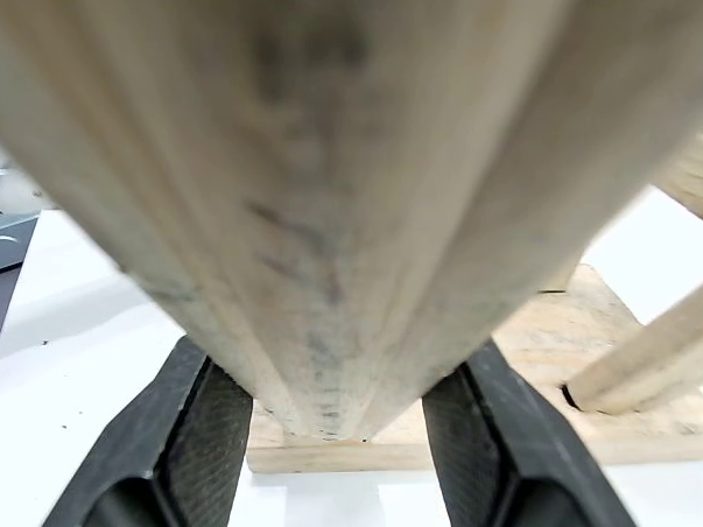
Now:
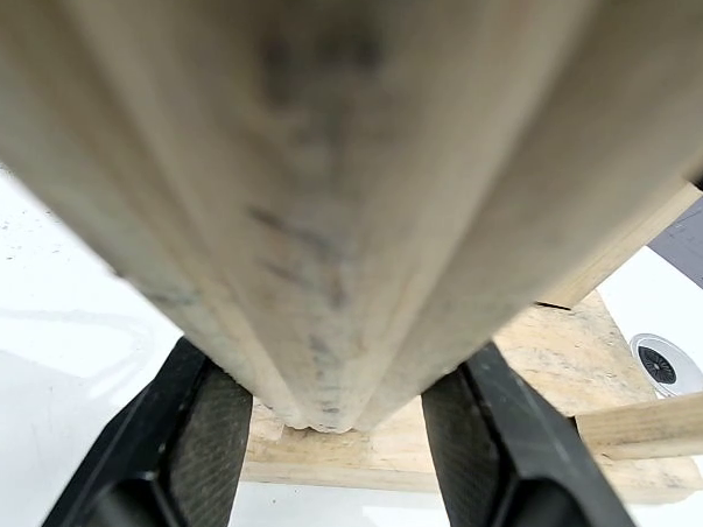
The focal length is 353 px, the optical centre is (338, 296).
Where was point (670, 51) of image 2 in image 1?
on the gripper
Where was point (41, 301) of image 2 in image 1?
hidden
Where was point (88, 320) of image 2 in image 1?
hidden
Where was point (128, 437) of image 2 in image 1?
on the gripper
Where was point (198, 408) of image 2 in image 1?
on the gripper
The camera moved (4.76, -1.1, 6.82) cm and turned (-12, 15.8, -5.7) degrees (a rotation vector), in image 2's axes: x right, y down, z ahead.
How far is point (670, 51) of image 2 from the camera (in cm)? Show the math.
In image 1: it moves with the camera, so can't triangulate
Depth by eye: about 2.4 cm
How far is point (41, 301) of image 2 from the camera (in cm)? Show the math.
In image 1: hidden, so can't triangulate
Depth by eye: about 17.6 cm
